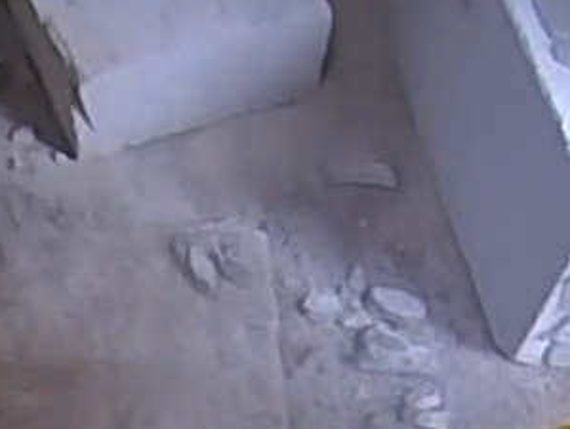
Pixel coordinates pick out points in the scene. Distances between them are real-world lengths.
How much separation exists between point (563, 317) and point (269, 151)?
25.8 centimetres

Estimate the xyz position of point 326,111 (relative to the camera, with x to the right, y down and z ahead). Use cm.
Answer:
(3.2, -7.9, 98.0)

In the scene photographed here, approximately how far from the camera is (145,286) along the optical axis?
773 millimetres

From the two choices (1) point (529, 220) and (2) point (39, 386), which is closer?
(2) point (39, 386)

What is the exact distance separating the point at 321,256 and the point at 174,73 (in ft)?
0.549

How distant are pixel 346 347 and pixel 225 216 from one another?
13.2 cm

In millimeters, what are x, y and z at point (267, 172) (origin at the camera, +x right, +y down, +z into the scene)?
(-13, -31, 954)

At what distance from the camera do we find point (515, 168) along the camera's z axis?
83.8cm

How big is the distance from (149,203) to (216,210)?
0.049 metres

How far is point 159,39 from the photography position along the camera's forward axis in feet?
2.916

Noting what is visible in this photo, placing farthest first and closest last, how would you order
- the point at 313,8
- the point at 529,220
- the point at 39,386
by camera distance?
the point at 313,8 → the point at 529,220 → the point at 39,386

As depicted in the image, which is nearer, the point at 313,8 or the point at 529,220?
the point at 529,220

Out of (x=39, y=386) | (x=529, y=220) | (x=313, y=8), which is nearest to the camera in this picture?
(x=39, y=386)

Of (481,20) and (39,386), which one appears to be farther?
(481,20)

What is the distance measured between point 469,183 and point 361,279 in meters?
0.101

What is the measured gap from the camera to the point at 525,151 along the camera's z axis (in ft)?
2.698

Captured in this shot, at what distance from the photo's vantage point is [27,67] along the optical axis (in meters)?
0.997

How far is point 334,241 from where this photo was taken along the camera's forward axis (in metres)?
0.926

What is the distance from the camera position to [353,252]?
923 mm

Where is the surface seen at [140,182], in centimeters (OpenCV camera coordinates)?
(-10.7, -2.4, 93.2)

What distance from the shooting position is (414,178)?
0.953 m

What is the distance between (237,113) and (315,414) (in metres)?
0.245

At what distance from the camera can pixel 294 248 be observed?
0.915 meters
